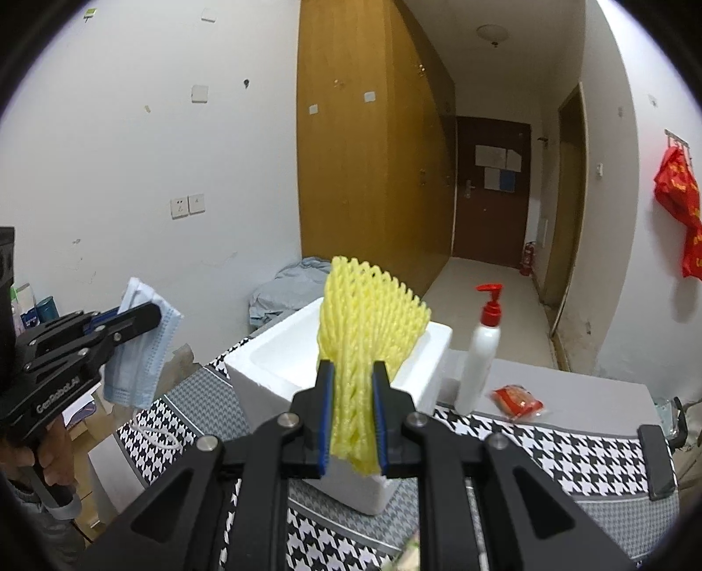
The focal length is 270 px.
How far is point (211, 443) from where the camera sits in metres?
0.06

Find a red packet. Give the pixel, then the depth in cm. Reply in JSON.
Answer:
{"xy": [518, 402], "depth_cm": 33.6}

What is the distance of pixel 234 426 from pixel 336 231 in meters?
1.35

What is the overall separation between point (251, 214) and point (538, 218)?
3471 millimetres

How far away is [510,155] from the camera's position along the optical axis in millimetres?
2734

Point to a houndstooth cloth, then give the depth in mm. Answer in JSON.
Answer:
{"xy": [549, 453], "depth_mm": 259}

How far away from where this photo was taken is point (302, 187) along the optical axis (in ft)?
5.08

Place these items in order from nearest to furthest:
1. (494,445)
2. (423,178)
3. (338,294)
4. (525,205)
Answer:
(494,445), (338,294), (423,178), (525,205)

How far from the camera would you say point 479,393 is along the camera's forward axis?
0.34 meters

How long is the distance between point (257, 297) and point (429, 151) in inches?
68.11

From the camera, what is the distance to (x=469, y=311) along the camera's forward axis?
223.2 centimetres

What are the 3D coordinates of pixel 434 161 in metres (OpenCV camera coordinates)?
(0.732, -1.216, 2.088)

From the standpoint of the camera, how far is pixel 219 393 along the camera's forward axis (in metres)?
0.41

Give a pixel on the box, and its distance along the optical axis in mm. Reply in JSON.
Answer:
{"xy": [281, 356], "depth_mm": 291}

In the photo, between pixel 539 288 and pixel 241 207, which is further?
pixel 539 288

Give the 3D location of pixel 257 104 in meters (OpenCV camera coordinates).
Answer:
(-0.498, -1.026, 1.084)

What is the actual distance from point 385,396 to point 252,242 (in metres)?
1.41

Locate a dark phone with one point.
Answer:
(656, 461)

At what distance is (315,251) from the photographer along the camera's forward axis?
1691 mm

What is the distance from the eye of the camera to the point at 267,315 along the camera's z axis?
130.7cm

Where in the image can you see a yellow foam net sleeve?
[369, 316]

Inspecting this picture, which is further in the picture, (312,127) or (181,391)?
(312,127)
